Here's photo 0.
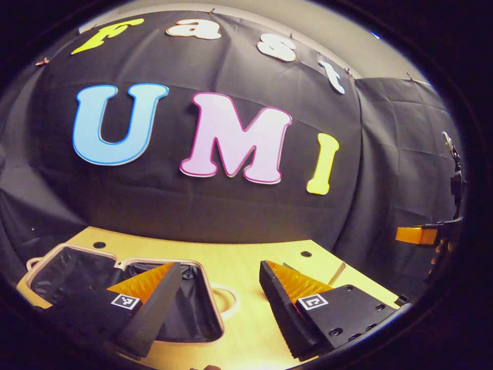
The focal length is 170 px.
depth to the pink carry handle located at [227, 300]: 34.7 cm
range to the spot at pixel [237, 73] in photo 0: 46.8 cm
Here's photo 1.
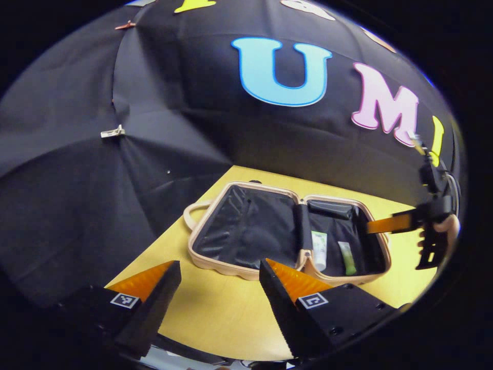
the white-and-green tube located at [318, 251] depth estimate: 33.9 cm
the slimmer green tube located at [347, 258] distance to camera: 31.9 cm
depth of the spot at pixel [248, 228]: 36.7 cm
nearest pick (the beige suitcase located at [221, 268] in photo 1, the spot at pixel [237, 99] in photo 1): the beige suitcase located at [221, 268] in photo 1
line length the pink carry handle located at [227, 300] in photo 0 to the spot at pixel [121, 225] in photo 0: 51.2 cm
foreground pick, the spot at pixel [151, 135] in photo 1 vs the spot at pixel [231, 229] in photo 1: the spot at pixel [231, 229] in photo 1
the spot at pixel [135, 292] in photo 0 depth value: 6.4 cm
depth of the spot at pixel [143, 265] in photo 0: 34.2 cm
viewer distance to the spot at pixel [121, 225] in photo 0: 50.0 cm
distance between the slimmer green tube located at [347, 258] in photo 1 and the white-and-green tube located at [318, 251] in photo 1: 9.1 cm
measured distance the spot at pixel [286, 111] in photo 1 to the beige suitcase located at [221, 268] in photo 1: 55.3 cm
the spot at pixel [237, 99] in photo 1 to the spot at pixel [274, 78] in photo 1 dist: 16.0 cm
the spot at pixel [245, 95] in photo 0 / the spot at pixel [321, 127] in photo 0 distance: 36.0 cm
